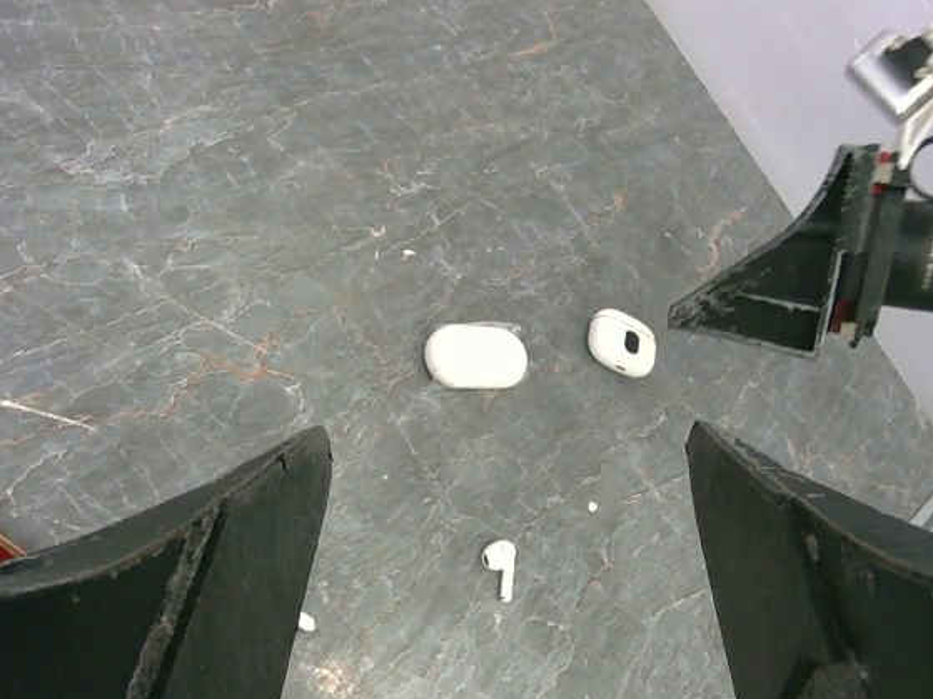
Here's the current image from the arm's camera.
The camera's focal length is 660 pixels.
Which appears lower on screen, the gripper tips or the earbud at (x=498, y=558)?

The earbud at (x=498, y=558) is lower in the picture.

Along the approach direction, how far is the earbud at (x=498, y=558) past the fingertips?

64 millimeters ahead.

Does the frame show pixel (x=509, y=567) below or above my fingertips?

Pixel (x=509, y=567) appears below the fingertips in the frame.

